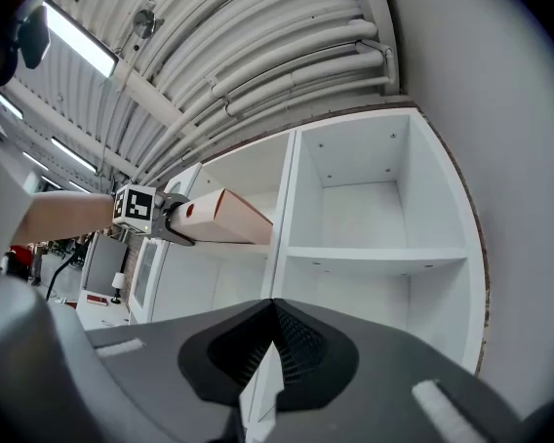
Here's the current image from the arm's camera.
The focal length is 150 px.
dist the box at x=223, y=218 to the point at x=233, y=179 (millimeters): 409
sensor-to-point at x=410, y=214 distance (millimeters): 304
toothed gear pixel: Not found.
